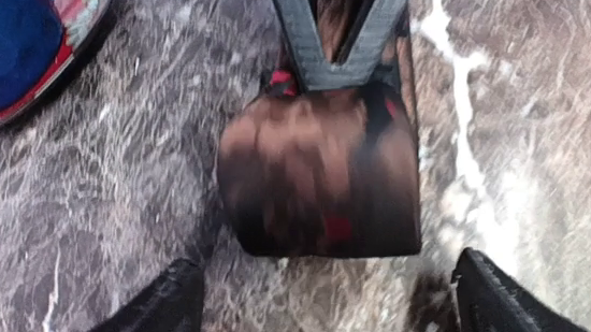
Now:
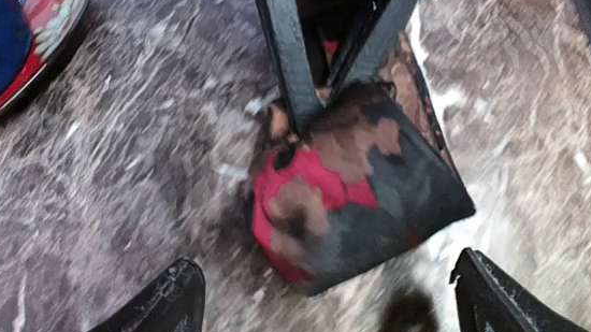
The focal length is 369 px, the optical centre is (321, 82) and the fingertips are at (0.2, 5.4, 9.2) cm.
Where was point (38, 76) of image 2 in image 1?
[69, 66]
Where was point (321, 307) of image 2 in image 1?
[345, 273]
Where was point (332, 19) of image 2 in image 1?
out of view
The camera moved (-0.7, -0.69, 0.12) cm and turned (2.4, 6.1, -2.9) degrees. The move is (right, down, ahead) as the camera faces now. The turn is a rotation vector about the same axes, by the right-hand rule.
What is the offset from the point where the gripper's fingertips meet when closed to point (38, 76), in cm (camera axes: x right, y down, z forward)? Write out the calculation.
Match in image 1: (69, 66)
Lens distortion: too large to triangulate
Depth ≈ 14.3 cm
Right of the camera ≈ -13.8 cm
Down from the camera ≈ -0.3 cm
Offset = (right, down, depth) - fingertips = (-13.8, -0.3, 14.3) - (0.2, 5.4, 9.2) = (-14.0, -5.7, 5.1) cm
Between the fingers? no
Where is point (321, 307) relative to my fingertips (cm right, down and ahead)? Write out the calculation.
Match in image 1: (345, 273)
Lens distortion: large, but it mostly cancels out here
Corrected for the turn = (345, 273) rotated by (-2.4, -6.1, 2.9) degrees = (295, 293)
Disparity in x = 295 - 321 = -26 px
Pixels from centre = 295 - 321 = -26 px
Depth = (focal length · move right - pixels from centre · move ahead) / disparity = (369 · (-0.7) - (-26) · 0.12) / (-26) = (-258.3 - (-3.12)) / (-26) = -255.18 / (-26) = 9.8 cm
Right of the camera ≈ 0.0 cm
Down from the camera ≈ 6.9 cm
Offset = (right, down, depth) - fingertips = (0.0, 6.9, 9.8) - (0.2, 5.4, 9.2) = (-0.2, 1.5, 0.6) cm
Between the fingers? maybe
